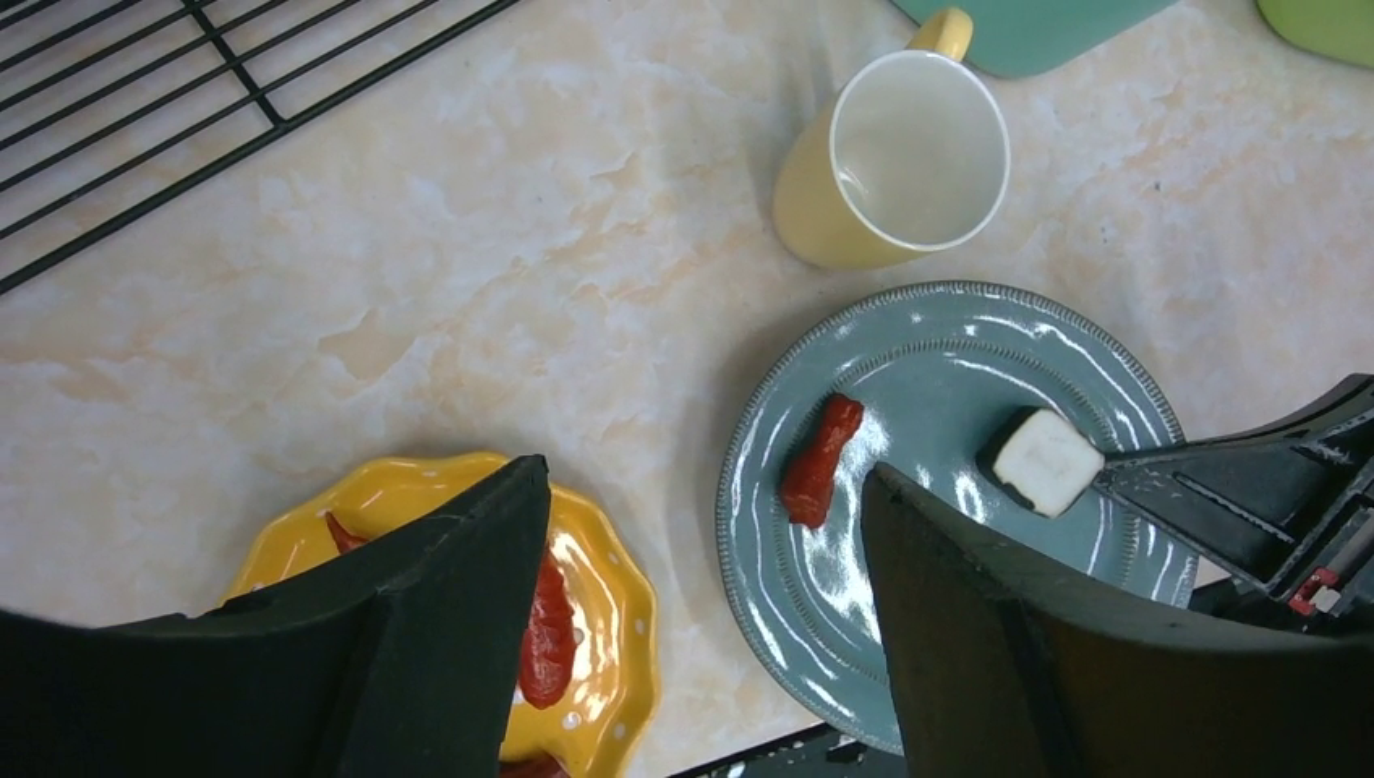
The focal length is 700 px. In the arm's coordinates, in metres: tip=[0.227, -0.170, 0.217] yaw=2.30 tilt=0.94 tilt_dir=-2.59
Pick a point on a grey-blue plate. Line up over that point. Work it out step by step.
Grey-blue plate: at (951, 352)
Where the gripper would land: (602, 450)
Error right in the picture ≈ 0.160 m
Error up in the picture ≈ 0.047 m
Picture right, in the arm's axes = (cos(yaw), sin(yaw)) = (cos(2.30), sin(2.30)) = (-0.666, 0.746)
Picture up, in the arm's axes = (-sin(yaw), cos(yaw)) = (-0.746, -0.666)
Move = error right * picture right + error up * picture up = 0.160 * (-0.666, 0.746) + 0.047 * (-0.746, -0.666) = (-0.142, 0.088) m
Goal = tip + move = (0.227, -0.170) + (-0.142, 0.088) = (0.085, -0.082) m
Distance to move = sqrt((-0.142)^2 + 0.088^2) = 0.167 m
Already lined up (within 0.02 m)? 0.167 >= 0.02, so no
